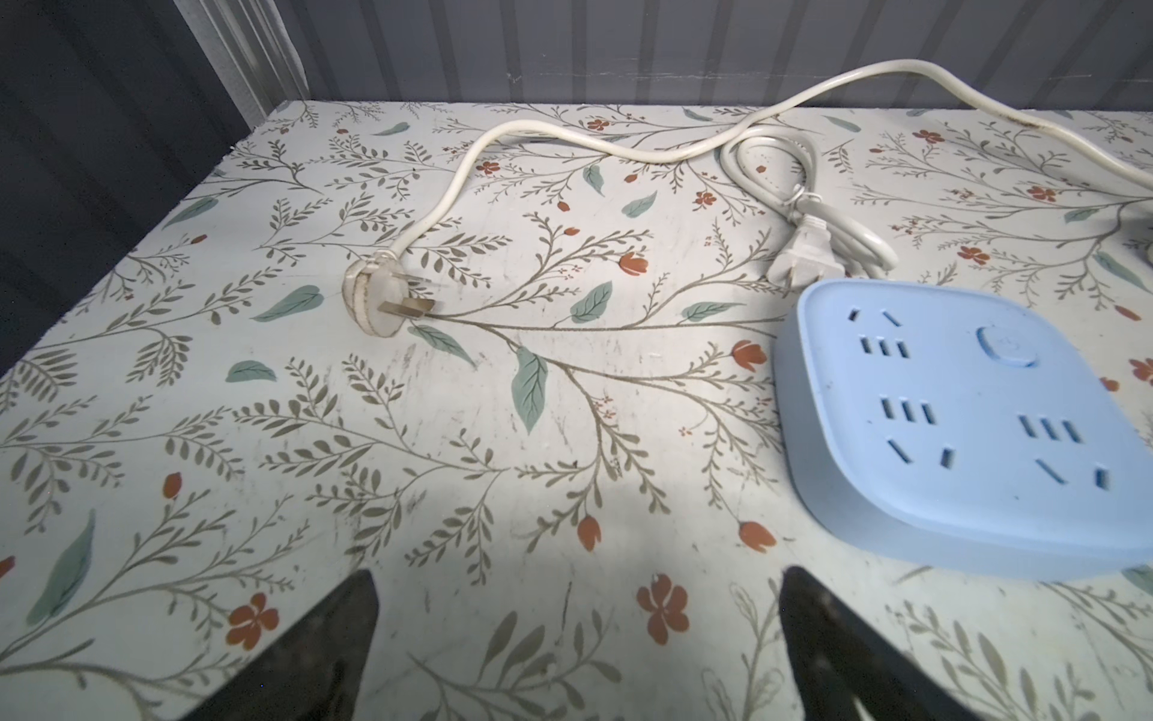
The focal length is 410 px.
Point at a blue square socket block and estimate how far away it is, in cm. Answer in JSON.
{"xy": [970, 459], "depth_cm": 12.2}
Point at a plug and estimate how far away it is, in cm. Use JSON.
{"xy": [806, 261], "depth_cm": 19.4}
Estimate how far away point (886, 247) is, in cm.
19.6
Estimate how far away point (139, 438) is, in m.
0.162
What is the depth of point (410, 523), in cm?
14.3
